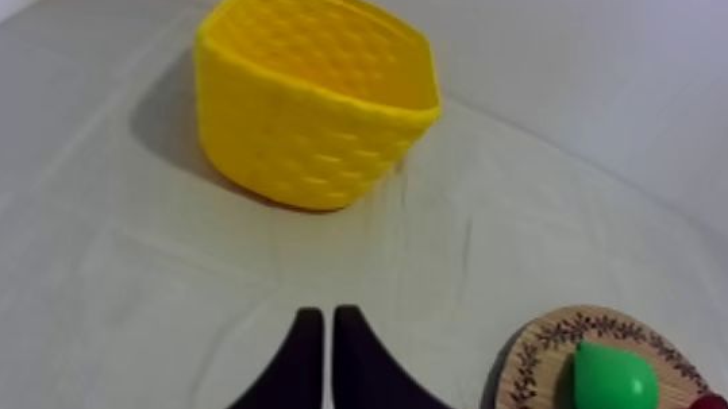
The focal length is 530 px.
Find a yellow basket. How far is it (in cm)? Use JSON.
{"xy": [319, 101], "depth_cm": 33.9}
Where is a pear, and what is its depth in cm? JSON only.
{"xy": [616, 384], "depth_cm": 32.0}
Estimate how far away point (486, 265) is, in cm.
45.5
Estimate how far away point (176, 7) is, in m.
0.635
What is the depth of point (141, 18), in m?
0.589
